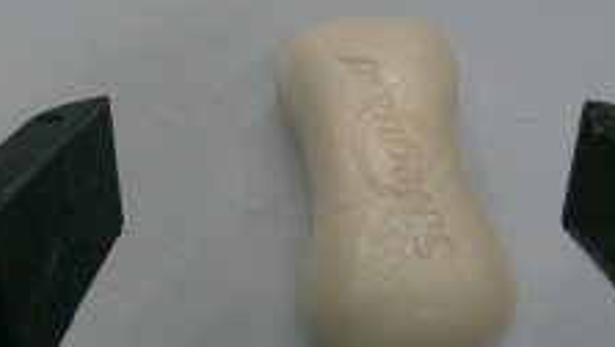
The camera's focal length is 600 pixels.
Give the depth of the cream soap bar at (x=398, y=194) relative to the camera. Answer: 14.1 centimeters
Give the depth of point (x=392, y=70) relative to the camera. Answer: 15.4 centimeters
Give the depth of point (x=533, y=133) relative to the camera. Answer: 18.3 centimeters
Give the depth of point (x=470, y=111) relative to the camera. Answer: 18.6 centimeters
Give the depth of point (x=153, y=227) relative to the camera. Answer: 17.0 centimeters
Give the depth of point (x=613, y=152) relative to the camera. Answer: 9.2 centimeters
